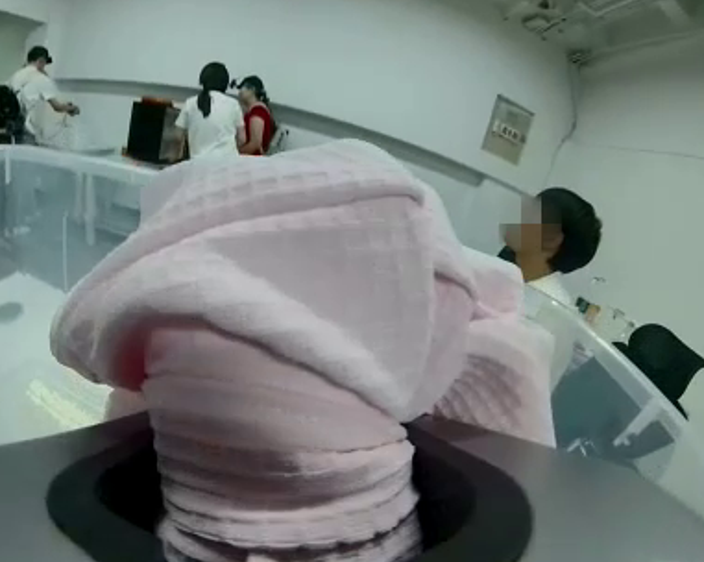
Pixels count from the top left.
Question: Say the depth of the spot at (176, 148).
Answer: Roughly 197 centimeters.

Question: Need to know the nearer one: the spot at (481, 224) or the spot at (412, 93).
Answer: The spot at (412, 93) is nearer the lens.

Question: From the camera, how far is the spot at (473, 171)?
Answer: I'd say 262 centimeters.

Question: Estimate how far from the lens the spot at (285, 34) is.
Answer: About 190 centimeters.

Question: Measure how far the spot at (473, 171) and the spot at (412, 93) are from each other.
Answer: It comes to 94 centimeters.

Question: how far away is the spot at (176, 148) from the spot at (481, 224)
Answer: That's roughly 304 centimeters.

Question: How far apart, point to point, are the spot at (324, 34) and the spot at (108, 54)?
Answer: Best guess: 226 centimeters.

